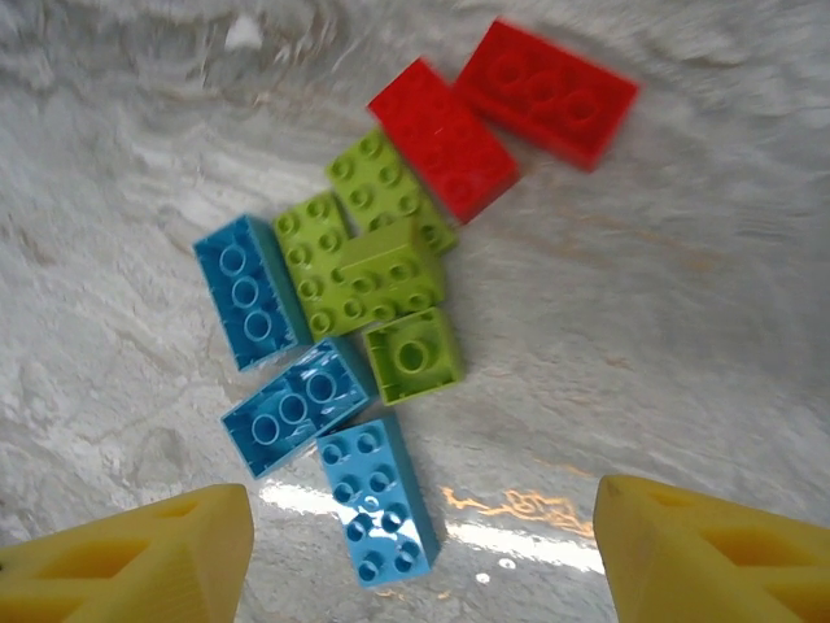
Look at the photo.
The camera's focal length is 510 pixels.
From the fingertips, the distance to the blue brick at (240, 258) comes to 17.0 centimeters.
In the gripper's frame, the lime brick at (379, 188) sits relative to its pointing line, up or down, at 2.6 centimeters up.
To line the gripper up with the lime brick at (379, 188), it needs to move 1.7 centimeters left.
